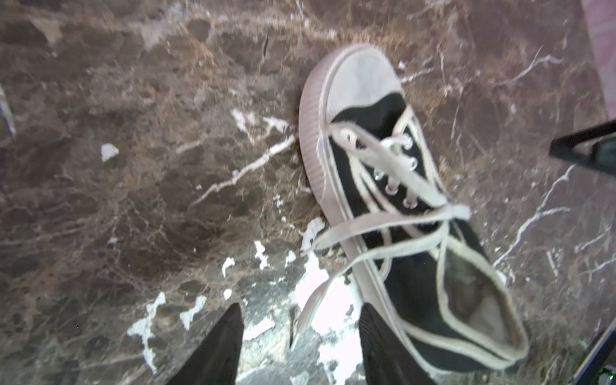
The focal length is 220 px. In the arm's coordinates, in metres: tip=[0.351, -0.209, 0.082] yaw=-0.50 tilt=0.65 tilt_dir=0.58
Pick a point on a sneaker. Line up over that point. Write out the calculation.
Sneaker: at (426, 277)
Going straight down, the gripper lands at: (263, 273)
Offset right in the image: about 0.084 m
Offset up in the image: about 0.006 m
Image right, in the arm's axes = (cos(yaw), sin(yaw)) = (cos(-0.50), sin(-0.50)) = (0.878, -0.479)
Image up, in the arm's axes = (-sin(yaw), cos(yaw)) = (0.479, 0.878)
Move = offset right * image right + offset up * image up = 0.084 * (0.878, -0.479) + 0.006 * (0.479, 0.878) = (0.077, -0.035) m
Goal = tip + move = (0.351, -0.209) + (0.077, -0.035) = (0.428, -0.244) m
Length of the move = sqrt(0.077^2 + (-0.035)^2) = 0.085 m
Already lined up (within 0.02 m)? 0.085 >= 0.02, so no
